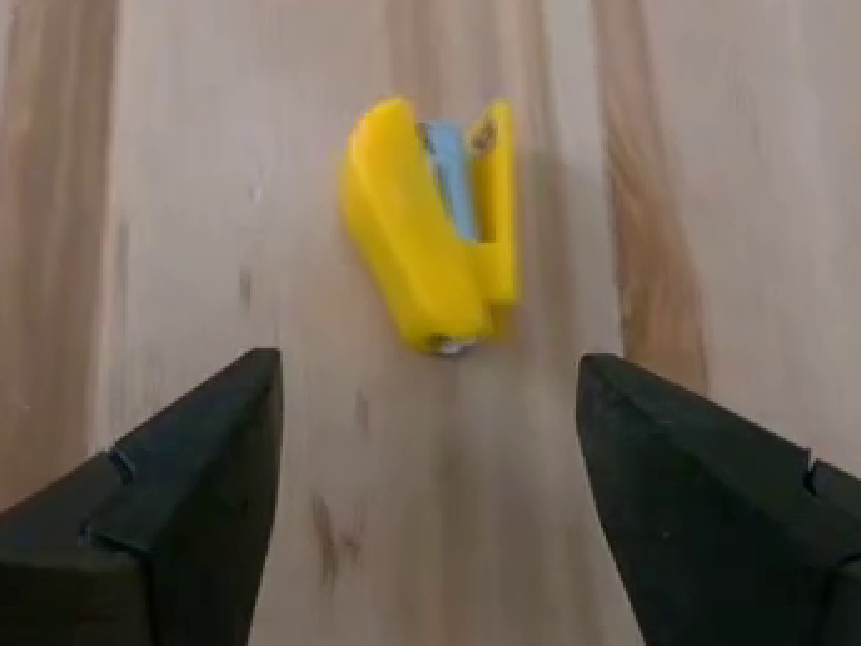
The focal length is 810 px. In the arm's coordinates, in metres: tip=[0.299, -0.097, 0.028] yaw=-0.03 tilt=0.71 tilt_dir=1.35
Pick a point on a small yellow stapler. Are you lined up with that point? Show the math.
Small yellow stapler: at (431, 229)
Spot straight below the gripper: (397, 434)
Gap right in the image ≈ 0.002 m
Gap up in the image ≈ 0.029 m
Image right, in the arm's axes = (cos(yaw), sin(yaw)) = (cos(-0.03), sin(-0.03)) = (1.000, -0.030)
Image up, in the arm's axes = (-sin(yaw), cos(yaw)) = (0.030, 1.000)
Move = gap right × image right + gap up × image up = 0.002 × (1.000, -0.030) + 0.029 × (0.030, 1.000) = (0.003, 0.029) m
Goal = tip + move = (0.299, -0.097) + (0.003, 0.029) = (0.302, -0.068) m
Length of the move = √(0.003² + 0.029²) = 0.029 m
Lined up (within 0.02 m)? 0.029 ≥ 0.02, so no
